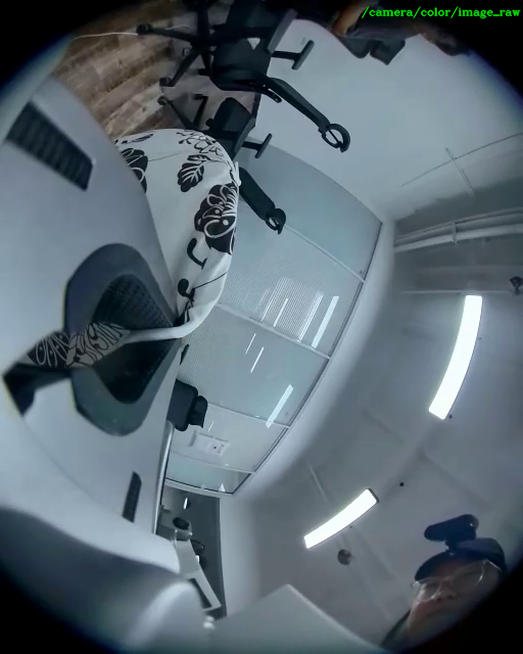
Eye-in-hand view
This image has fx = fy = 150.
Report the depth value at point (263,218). about 98 centimetres
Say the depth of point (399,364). about 180 centimetres
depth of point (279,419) about 182 centimetres
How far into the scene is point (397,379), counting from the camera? about 174 centimetres
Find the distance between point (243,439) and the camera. about 179 centimetres
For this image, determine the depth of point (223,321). about 151 centimetres
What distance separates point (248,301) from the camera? about 154 centimetres
